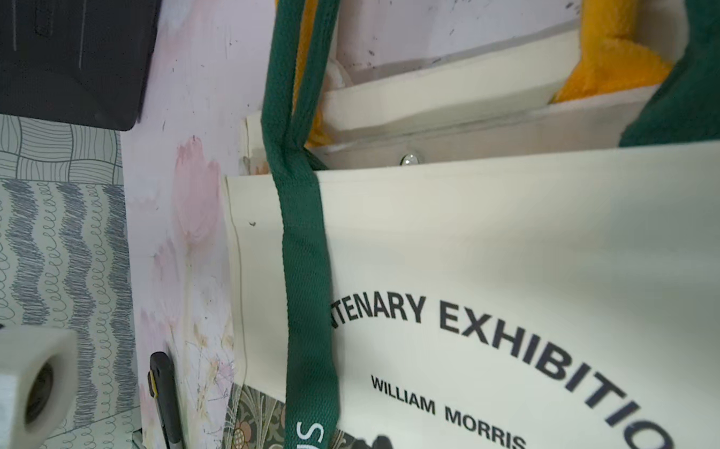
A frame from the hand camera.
* **depth reading for the surface at [525, 369]:** 13.4 centimetres
* **distance camera to the surface at [499, 262]:** 13.5 centimetres
* **the surface at [632, 60] or the surface at [403, 201] in front:** the surface at [632, 60]
* **closest between the surface at [202, 241] and the surface at [535, 117]:** the surface at [535, 117]
* **the surface at [31, 416] depth from viewpoint:** 11.1 centimetres
* **3D dist the surface at [403, 201] to the surface at [499, 262]:** 4.7 centimetres
* **distance from the surface at [535, 117] to the surface at [202, 241]:** 34.0 centimetres
